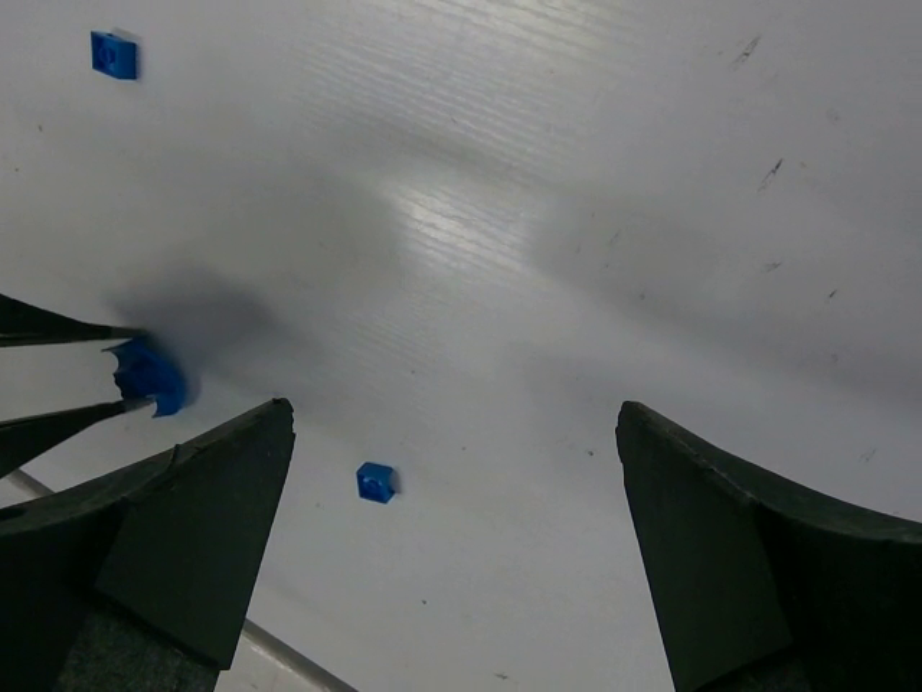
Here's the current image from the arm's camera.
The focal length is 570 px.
Which way is the small blue lego near (113, 54) from the fingertips, left or right, and how far? (Unit: centimetres) Count right as positive.
-15.6

Give the along-axis distance from the fingertip plane to the small blue lego near (113, 54). (Unit: centimetres)
17.5

